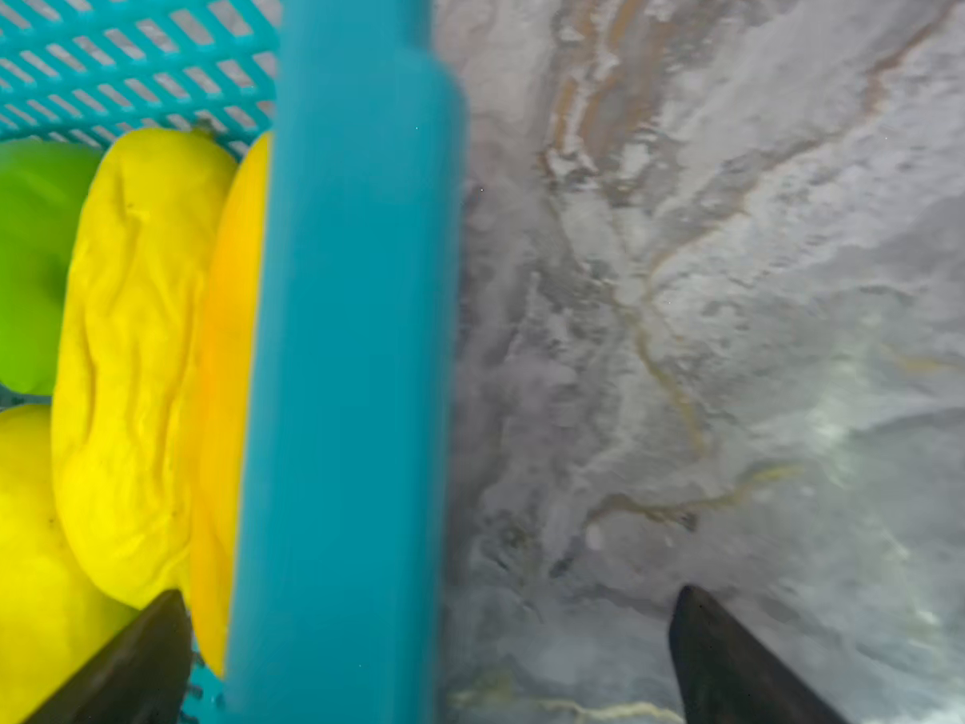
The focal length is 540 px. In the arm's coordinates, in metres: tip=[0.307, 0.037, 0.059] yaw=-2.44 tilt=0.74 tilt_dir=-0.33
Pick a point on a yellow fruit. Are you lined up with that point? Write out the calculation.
Yellow fruit: pixel (1, 618)
Going straight down, the gripper lands at: (499, 548)
Gap right in the picture ≈ -0.105 m
Gap up in the picture ≈ -0.012 m
Picture right, in the arm's axes = (cos(yaw), sin(yaw)) = (cos(-2.44), sin(-2.44)) = (-0.764, -0.645)
Picture up, in the arm's axes = (-sin(yaw), cos(yaw)) = (0.645, -0.764)
Move = gap right × picture right + gap up × picture up = -0.105 × (-0.764, -0.645) + (-0.012) × (0.645, -0.764) = (0.072, 0.077) m
Goal = tip + move = (0.307, 0.037) + (0.072, 0.077) = (0.379, 0.114) m
Length of the move = √(0.072² + 0.077²) = 0.105 m
Lined up (within 0.02 m)? 0.105 ≥ 0.02, so no
